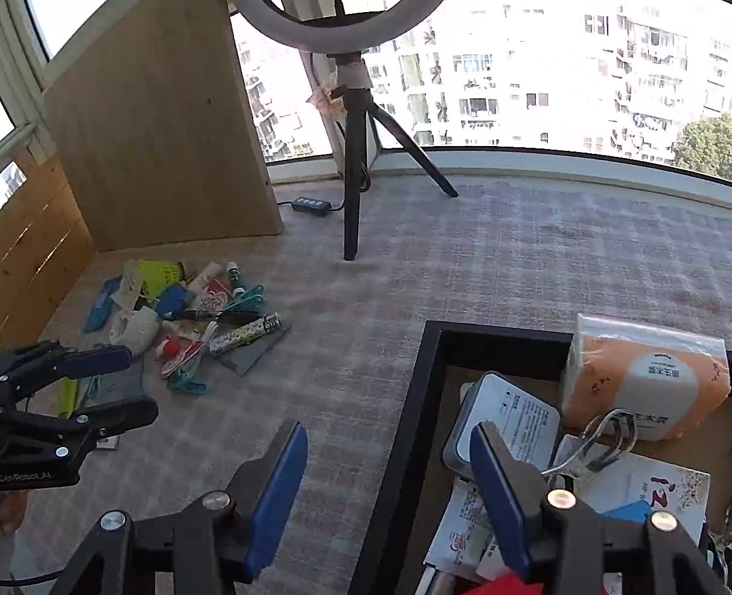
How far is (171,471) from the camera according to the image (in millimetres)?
288

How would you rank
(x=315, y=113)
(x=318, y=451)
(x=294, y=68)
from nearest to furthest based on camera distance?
(x=318, y=451), (x=294, y=68), (x=315, y=113)

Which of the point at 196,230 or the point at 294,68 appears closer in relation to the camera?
the point at 294,68

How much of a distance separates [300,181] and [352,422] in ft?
1.38

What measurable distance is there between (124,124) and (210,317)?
35.8cm

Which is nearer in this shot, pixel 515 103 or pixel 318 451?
pixel 318 451

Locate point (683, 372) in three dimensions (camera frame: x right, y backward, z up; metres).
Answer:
(0.180, -0.151, -0.038)

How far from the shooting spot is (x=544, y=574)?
2.07 inches

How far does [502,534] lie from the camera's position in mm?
70

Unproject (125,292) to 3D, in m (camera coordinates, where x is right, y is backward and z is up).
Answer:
(-0.365, -0.478, 0.015)

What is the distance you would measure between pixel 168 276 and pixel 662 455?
22.35 inches

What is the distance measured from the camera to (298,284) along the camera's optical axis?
0.41 m

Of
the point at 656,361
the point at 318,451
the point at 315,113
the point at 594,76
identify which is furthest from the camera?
the point at 315,113

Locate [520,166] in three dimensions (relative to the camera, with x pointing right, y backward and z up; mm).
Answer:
(203, -447, 181)

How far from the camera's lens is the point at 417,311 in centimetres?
34.3

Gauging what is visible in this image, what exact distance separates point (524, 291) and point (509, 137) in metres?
0.25

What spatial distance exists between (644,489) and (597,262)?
243mm

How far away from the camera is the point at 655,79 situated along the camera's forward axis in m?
0.29

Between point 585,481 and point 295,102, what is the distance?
579 millimetres

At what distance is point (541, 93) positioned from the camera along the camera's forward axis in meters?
0.39

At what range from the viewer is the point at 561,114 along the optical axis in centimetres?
39.4

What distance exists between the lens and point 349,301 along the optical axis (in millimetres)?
375

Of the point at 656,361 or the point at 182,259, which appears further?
the point at 182,259
